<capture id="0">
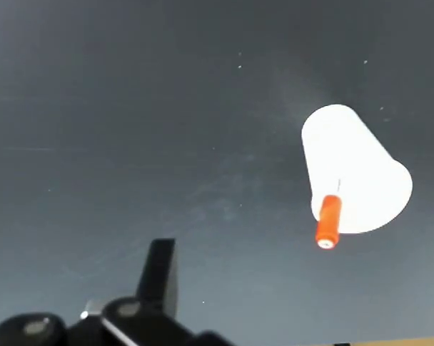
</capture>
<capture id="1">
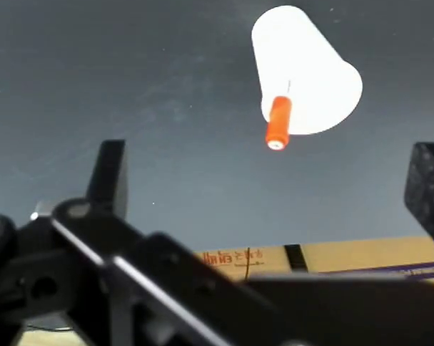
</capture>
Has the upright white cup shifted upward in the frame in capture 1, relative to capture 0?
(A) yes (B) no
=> (A)
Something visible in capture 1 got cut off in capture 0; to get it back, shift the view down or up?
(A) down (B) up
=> (A)
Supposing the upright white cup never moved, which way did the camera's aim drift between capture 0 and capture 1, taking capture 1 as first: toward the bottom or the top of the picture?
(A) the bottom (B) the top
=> (B)
